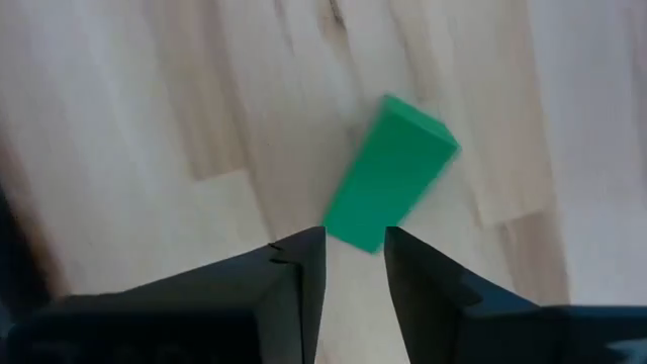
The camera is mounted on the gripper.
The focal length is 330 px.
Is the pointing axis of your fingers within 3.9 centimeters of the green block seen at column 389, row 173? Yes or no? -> Yes
